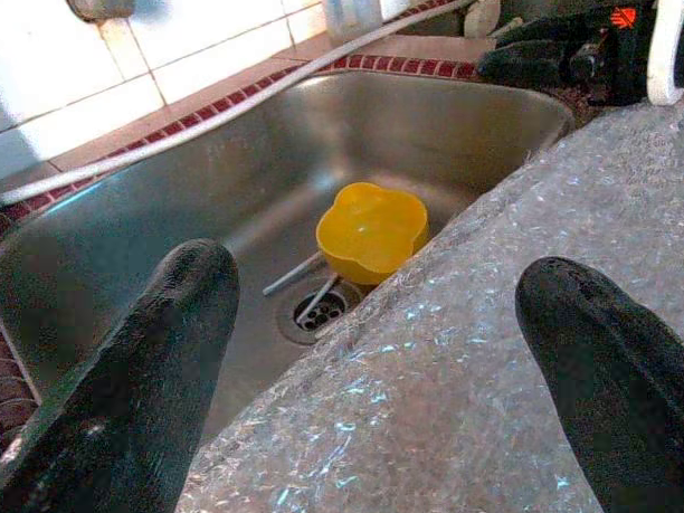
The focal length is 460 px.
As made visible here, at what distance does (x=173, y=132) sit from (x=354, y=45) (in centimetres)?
22.6

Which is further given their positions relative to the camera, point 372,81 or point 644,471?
point 372,81

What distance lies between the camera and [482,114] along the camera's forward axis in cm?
41.5

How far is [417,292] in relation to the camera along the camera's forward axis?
17.2cm

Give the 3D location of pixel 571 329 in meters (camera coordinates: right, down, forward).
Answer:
(0.042, 0.013, 0.082)

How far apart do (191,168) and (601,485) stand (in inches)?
17.09

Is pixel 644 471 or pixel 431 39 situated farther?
pixel 431 39

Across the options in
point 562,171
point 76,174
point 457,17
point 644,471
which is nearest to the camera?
point 644,471

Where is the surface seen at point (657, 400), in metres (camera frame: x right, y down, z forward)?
(0.044, 0.020, 0.062)

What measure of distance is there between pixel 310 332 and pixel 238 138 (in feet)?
0.707

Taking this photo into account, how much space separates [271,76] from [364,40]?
117 mm

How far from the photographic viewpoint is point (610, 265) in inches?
6.48

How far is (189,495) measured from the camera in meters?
0.132

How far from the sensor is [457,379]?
14.2 centimetres

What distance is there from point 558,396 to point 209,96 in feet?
1.604

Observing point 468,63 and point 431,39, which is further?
point 431,39

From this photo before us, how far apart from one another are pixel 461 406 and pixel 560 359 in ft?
0.189

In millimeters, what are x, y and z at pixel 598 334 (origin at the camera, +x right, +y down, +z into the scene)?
(43, 13, 75)

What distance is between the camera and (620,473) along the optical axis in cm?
6.9

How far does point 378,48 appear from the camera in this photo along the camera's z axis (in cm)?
50.3

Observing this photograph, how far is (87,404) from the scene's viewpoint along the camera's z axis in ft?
0.191

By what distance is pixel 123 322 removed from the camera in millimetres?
71

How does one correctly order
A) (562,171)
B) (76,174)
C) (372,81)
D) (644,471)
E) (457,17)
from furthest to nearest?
(457,17)
(372,81)
(76,174)
(562,171)
(644,471)
